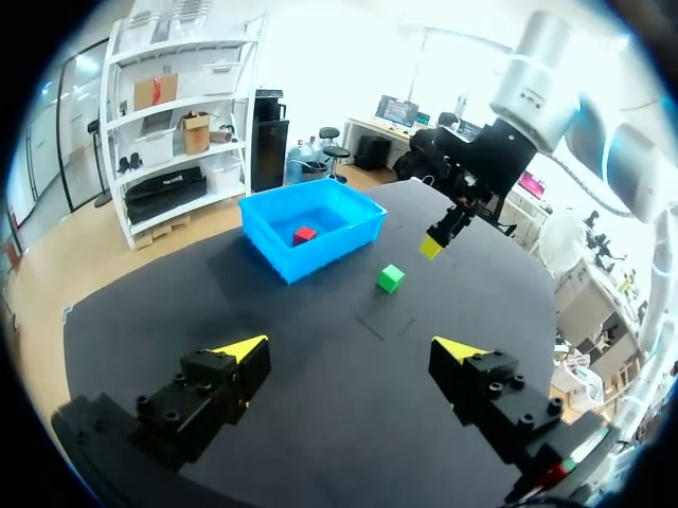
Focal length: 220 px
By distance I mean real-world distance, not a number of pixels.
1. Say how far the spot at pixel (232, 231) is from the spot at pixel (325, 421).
0.369 m.
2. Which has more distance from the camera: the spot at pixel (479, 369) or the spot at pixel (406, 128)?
The spot at pixel (406, 128).
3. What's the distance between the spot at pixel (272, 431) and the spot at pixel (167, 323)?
0.203 m.
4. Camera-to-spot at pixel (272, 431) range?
0.174 m.
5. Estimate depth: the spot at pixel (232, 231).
0.396 m.
